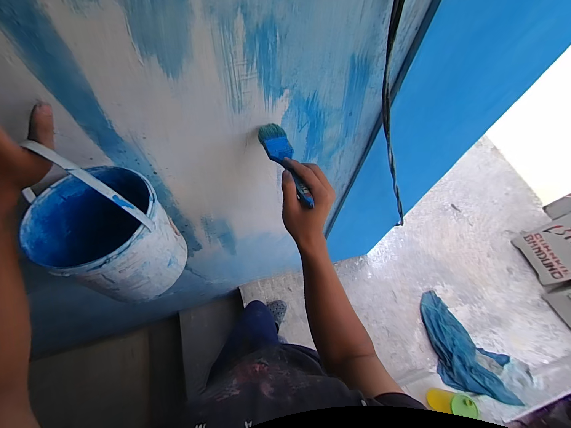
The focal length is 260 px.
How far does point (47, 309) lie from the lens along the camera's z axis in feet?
3.806

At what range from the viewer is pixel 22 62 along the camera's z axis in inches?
10.97

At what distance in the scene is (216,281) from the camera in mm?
1228

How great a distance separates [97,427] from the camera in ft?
4.355

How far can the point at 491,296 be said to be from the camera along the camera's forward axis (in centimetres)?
143.6

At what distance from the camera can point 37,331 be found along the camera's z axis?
1138mm

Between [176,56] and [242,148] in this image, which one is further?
[242,148]

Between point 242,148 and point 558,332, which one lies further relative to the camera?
point 558,332

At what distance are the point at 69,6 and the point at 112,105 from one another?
116mm

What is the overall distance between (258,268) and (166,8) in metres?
1.300

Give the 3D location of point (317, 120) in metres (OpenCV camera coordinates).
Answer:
(0.059, -0.177, 0.492)

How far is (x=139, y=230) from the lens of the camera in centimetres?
37.4

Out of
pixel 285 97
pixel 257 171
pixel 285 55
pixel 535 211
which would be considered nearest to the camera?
pixel 285 55

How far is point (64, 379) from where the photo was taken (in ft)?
4.152

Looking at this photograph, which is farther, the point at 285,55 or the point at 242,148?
the point at 242,148

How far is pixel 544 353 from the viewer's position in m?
1.287

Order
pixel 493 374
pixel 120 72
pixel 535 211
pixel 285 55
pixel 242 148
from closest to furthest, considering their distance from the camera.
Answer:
pixel 120 72 → pixel 285 55 → pixel 242 148 → pixel 493 374 → pixel 535 211

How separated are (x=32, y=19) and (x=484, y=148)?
227.3 cm

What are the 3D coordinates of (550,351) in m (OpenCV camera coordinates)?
(1.308, 0.678, 1.289)

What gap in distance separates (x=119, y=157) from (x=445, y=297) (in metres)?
1.630

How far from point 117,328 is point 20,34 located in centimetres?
158.3

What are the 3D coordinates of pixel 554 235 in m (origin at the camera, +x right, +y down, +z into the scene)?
(1.345, 0.105, 1.305)

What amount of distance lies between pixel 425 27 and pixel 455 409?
1.226 meters
